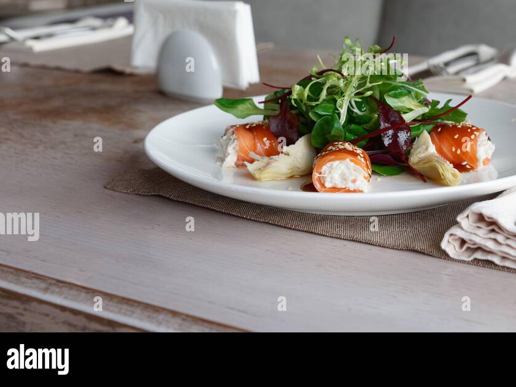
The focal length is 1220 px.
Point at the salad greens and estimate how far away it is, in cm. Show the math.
Pixel: (353, 107)
Edges: (215, 102), (465, 114)
Span in pixels = sqrt((465 - 215)**2 + (114 - 102)**2) = 250 px
Actual span ~ 18.2 cm
Distance = focal length * actual span / span in pixels = 1220 * 18.2 / 250 = 88.8 cm
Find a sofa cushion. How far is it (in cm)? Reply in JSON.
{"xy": [472, 12], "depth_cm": 224.6}
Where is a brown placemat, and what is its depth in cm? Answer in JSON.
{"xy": [332, 227], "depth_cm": 82.0}
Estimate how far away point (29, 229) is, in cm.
82.9
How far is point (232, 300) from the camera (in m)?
0.724
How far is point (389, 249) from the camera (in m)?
0.790
